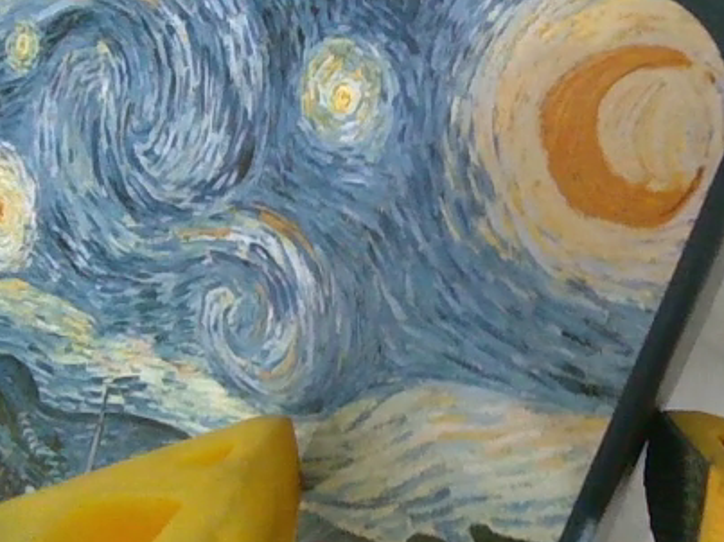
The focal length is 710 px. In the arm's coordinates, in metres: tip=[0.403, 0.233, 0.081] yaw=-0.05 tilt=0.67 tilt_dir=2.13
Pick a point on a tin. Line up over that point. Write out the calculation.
Tin: at (309, 113)
Spot straight below the gripper: (473, 453)
Offset right in the image: about -0.017 m
Offset up in the image: about 0.045 m
Image right, in the arm's axes = (cos(yaw), sin(yaw)) = (cos(-0.05), sin(-0.05)) = (0.999, -0.050)
Image up, in the arm's axes = (-sin(yaw), cos(yaw)) = (0.050, 0.999)
Move = offset right * image right + offset up * image up = -0.017 * (0.999, -0.050) + 0.045 * (0.050, 0.999) = (-0.015, 0.046) m
Goal = tip + move = (0.403, 0.233) + (-0.015, 0.046) = (0.388, 0.279) m
Distance to move = sqrt((-0.015)^2 + 0.046^2) = 0.048 m
Lined up to begin with (within 0.02 m)? 0.048 >= 0.02, so no
